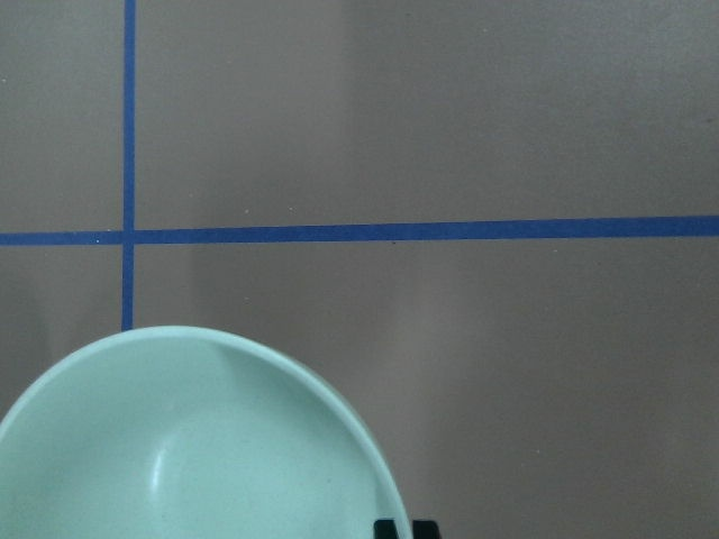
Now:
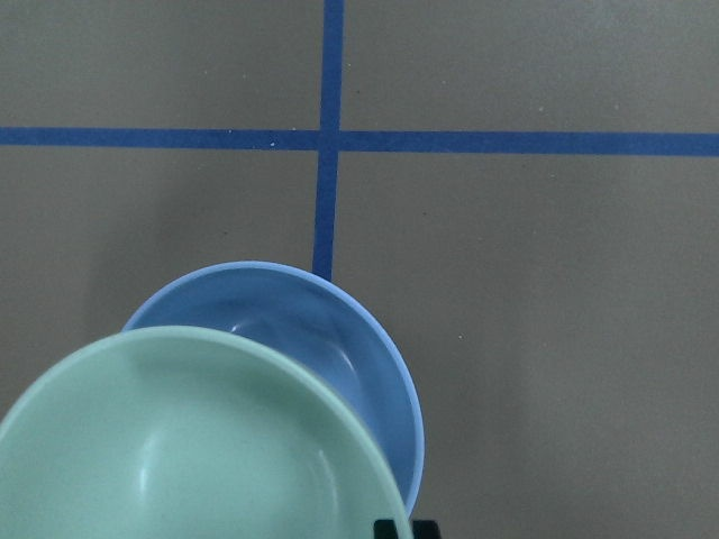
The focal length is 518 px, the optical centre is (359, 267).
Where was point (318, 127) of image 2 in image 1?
[119, 228]
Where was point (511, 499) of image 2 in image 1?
hidden
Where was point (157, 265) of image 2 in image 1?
[38, 323]
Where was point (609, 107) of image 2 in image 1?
[287, 209]
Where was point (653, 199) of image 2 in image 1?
[315, 273]
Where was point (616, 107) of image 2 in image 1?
[291, 209]
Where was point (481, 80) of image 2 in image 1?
[212, 193]
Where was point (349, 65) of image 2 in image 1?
[139, 186]
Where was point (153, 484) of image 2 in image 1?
out of view
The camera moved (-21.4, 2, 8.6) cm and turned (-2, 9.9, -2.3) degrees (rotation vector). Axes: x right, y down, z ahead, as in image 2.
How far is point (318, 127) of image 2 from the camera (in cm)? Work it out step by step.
In image 1: (119, 228)
Lens distortion: small
With the camera's turn undone = (119, 228) rotated by (2, -9.9, 2.3) degrees = (1, 192)
Shift in x = 1 - 318 = -317 px
Pixels from centre = 1 - 359 = -358 px
Depth = (focal length × move right - pixels from centre × move ahead) / shift = (518 × (-21.4) - (-358) × 8.6) / (-317) = (-11085.2 - (-3078.8)) / (-317) = -8006.4 / (-317) = 25.3 cm
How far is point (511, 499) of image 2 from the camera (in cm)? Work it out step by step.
In image 1: hidden, so can't triangulate
Depth ≈ 24.1 cm
